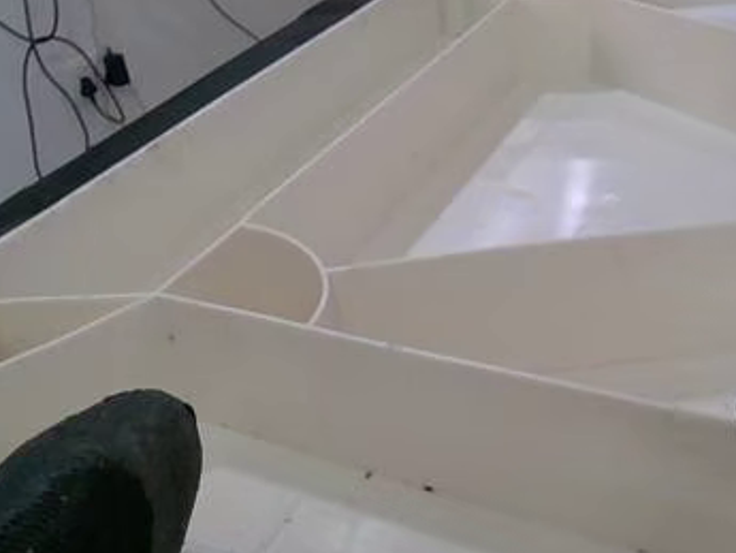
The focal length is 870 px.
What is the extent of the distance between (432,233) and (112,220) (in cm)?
8.4

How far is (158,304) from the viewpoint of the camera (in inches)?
6.24

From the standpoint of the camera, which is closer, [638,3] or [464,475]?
[464,475]

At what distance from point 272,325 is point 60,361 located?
1.59 inches

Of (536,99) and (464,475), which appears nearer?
(464,475)

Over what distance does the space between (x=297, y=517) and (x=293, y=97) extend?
157 mm

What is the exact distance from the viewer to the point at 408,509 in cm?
16.1

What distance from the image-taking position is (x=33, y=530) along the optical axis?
0.226ft

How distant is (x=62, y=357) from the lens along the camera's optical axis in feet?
0.54

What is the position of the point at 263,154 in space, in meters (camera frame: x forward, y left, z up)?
(0.266, 0.032, 0.037)

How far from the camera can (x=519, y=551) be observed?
5.91 inches

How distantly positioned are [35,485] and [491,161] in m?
0.22

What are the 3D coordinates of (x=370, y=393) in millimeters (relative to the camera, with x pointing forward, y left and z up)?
(157, -1, -22)

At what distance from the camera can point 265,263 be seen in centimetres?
18.9

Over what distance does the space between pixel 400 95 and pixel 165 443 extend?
182mm

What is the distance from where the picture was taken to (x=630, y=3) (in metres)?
0.29

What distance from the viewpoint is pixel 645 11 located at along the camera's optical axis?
288mm

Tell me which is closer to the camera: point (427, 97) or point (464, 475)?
point (464, 475)

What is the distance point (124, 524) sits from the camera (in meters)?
0.08

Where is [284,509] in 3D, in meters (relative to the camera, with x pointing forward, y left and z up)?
(0.162, 0.016, -0.044)
